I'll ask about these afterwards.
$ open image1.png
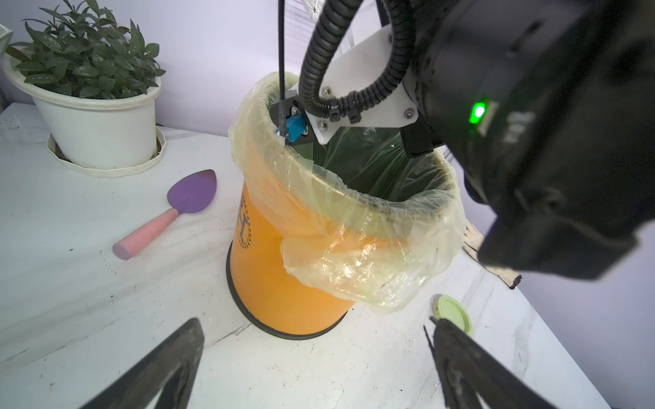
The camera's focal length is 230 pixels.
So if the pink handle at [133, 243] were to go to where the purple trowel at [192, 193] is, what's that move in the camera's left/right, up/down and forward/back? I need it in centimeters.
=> Right by 1.5 centimeters, then up by 6.7 centimeters, then forward by 11.5 centimeters.
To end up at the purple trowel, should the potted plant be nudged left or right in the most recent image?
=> Right.
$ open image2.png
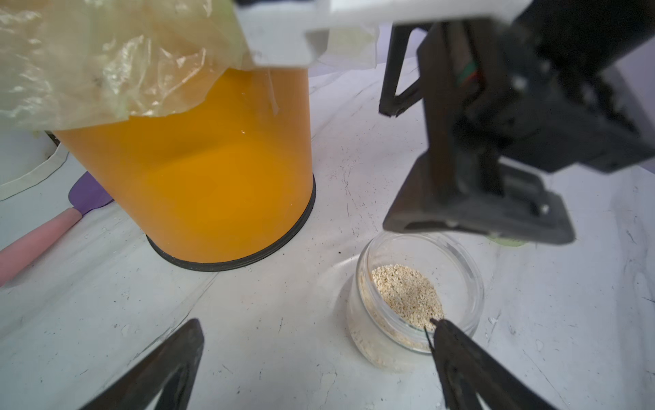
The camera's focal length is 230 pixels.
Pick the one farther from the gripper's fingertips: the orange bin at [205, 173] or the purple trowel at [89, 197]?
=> The purple trowel.
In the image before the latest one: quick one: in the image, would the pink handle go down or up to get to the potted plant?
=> Up.
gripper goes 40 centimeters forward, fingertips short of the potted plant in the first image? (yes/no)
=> No.
